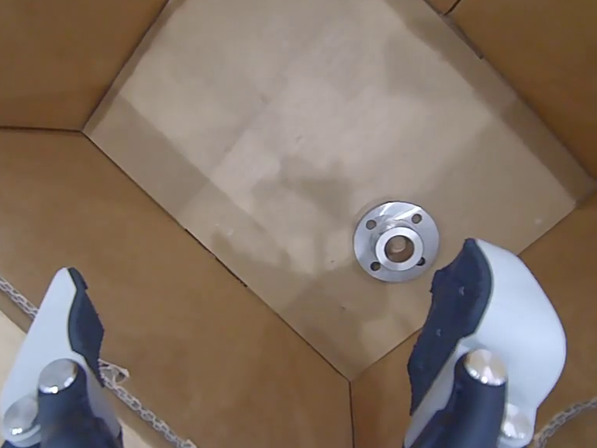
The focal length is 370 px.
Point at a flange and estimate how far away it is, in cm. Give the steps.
Location: (397, 239)
Edge pixels: (353, 242), (438, 242)
Size in the image = 438 - 353 = 85 px
Physical size ≈ 5.7 cm
Depth = focal length * physical size / size in the image = 370 * 5.7 / 85 = 24.8 cm
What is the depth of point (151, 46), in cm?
25.1
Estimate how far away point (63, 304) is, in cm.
9.9
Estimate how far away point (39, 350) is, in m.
0.090
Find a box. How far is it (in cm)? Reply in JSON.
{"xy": [162, 77], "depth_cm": 25.6}
